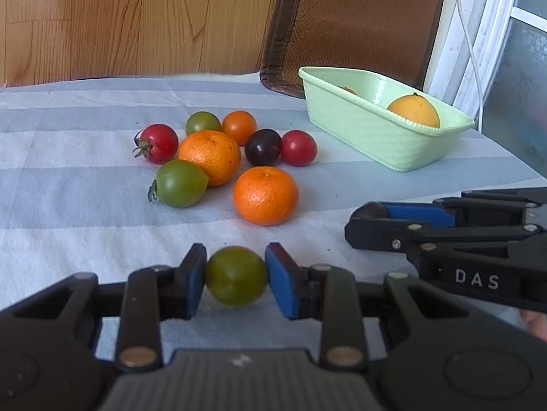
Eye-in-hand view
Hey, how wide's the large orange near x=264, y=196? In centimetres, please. Approximately 3.8 cm.
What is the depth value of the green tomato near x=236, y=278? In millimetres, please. The green tomato near x=236, y=278 sits about 137 mm away.
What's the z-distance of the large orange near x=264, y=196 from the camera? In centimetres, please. I'd say 19.7 cm.
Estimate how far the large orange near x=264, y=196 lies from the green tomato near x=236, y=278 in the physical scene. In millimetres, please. Estimated: 68 mm.
